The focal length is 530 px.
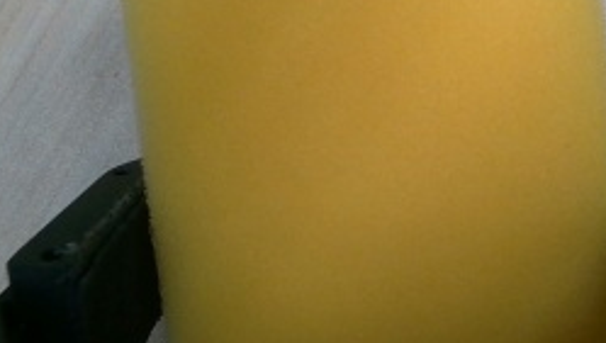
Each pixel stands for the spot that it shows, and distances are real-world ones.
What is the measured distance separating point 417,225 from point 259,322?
0.025m

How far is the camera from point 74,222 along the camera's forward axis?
2.92 inches

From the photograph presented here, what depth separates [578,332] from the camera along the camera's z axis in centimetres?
7.2

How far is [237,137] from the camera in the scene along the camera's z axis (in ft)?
0.235

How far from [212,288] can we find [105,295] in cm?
1.4

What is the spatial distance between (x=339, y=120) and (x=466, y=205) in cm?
2.1

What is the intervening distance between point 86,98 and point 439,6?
73 mm

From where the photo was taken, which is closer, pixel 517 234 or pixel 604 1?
pixel 517 234

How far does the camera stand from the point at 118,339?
0.074 m

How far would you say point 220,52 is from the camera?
0.071 m

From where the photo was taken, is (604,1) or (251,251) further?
(604,1)

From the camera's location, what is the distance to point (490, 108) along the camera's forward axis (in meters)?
0.070

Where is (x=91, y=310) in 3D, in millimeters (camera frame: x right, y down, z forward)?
(-26, 17, 68)

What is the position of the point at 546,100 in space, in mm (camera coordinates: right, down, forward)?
(33, -10, 70)

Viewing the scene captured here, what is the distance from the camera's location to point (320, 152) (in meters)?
0.071

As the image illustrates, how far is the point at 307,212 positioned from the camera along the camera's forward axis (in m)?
0.071

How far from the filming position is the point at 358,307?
72 mm

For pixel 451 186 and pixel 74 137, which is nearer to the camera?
pixel 451 186

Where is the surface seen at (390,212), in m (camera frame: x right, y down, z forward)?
(0.012, 0.006, 0.071)

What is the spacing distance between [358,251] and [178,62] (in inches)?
1.40
